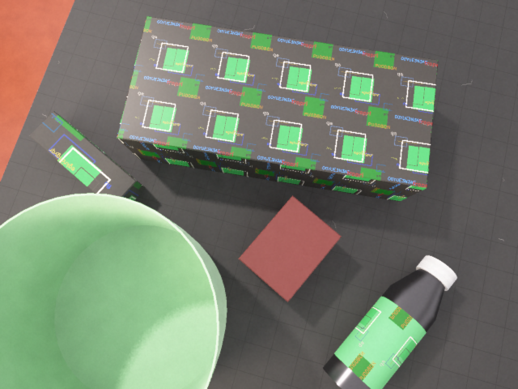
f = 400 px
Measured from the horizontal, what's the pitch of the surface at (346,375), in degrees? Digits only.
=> 29
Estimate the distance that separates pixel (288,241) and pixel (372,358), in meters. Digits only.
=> 0.11
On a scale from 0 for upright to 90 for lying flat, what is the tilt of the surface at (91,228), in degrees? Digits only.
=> 3
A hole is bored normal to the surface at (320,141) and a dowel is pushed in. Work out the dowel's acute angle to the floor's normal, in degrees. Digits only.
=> 0
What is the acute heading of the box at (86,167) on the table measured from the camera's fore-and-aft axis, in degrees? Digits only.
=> 50
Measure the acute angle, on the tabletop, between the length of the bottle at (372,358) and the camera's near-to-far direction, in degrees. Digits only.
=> 43
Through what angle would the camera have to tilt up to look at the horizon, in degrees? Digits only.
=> 79
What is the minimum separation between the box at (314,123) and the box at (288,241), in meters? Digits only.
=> 0.02
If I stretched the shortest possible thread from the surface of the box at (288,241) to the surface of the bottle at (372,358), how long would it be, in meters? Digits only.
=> 0.06
